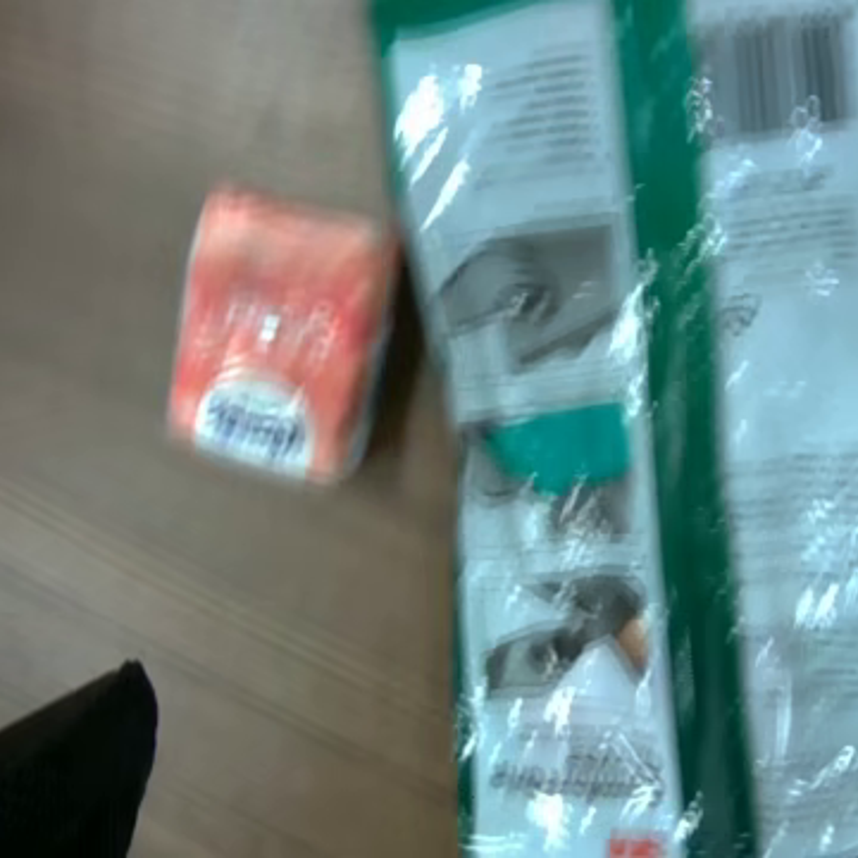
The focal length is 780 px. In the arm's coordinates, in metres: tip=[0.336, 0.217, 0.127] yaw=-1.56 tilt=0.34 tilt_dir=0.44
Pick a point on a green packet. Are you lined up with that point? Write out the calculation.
Green packet: pixel (647, 141)
Where the gripper would land: (591, 504)
Error right in the image ~ 0.013 m
Error up in the image ~ 0.096 m
Image right, in the arm's axes = (cos(yaw), sin(yaw)) = (cos(-1.56), sin(-1.56)) = (0.011, -1.000)
Image up, in the arm's axes = (-sin(yaw), cos(yaw)) = (1.000, 0.011)
Move = error right * image right + error up * image up = 0.013 * (0.011, -1.000) + 0.096 * (1.000, 0.011) = (0.096, -0.012) m
New position = tip + move = (0.336, 0.217) + (0.096, -0.012) = (0.432, 0.205) m
Length of the move = sqrt(0.096**2 + (-0.012)**2) = 0.097 m
Lined up (within 0.02 m)? 0.097 >= 0.02, so no
